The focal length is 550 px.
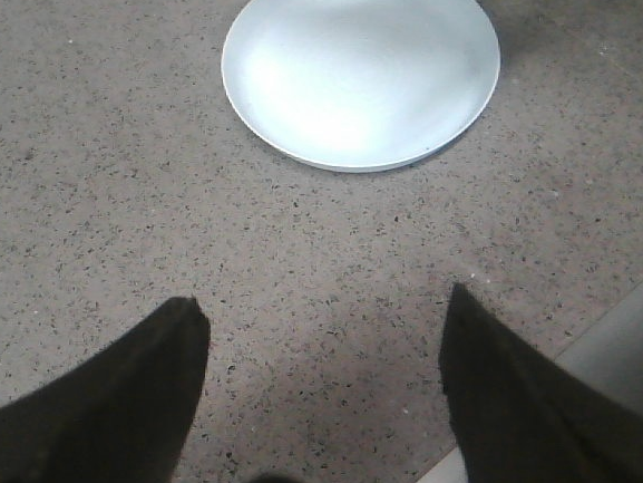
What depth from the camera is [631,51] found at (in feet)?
1.211

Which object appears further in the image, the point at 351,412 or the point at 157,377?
the point at 351,412

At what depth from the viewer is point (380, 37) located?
384 millimetres

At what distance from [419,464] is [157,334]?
0.679ft

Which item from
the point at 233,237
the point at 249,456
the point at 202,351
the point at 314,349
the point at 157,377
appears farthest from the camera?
the point at 233,237

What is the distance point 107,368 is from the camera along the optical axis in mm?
86

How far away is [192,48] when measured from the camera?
396mm

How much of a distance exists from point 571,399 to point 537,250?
248 mm

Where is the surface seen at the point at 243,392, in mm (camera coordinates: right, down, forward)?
(-40, 77, 287)

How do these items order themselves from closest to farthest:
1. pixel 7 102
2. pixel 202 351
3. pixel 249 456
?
pixel 202 351
pixel 249 456
pixel 7 102

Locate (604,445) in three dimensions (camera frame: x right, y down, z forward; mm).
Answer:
(35, 25, 69)

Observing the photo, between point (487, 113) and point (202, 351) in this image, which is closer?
point (202, 351)

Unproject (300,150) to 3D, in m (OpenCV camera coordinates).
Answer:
(-0.013, -0.057, 0.339)

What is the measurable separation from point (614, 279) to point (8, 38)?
0.450m

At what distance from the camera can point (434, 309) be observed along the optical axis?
0.983 feet

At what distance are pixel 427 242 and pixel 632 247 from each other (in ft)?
0.371

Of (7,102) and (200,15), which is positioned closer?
(7,102)

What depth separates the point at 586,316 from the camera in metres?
0.293

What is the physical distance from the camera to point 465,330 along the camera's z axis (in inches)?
4.26

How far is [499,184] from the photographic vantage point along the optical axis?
33.1 centimetres

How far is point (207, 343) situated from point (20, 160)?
0.306 metres

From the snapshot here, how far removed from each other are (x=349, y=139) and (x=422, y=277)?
10.1cm

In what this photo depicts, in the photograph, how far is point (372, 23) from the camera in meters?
0.390
